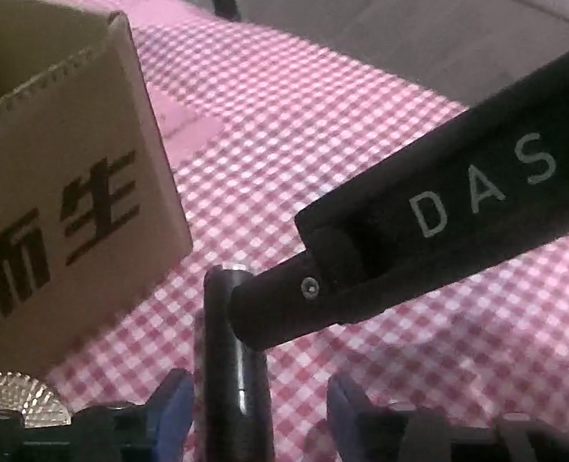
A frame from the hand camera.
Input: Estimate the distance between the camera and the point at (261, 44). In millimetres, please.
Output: About 336 millimeters.
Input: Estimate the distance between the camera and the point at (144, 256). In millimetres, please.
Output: About 190 millimeters.
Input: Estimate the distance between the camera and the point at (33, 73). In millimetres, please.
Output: About 233 millimeters.
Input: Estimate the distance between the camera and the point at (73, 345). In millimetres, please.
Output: About 181 millimeters.
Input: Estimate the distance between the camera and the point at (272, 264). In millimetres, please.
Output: About 208 millimeters.
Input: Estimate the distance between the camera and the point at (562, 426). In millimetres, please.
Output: About 149 millimeters.
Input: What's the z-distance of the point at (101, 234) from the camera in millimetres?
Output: Maybe 168 millimeters.
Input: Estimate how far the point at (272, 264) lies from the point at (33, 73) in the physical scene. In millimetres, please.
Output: They're about 155 millimeters apart.
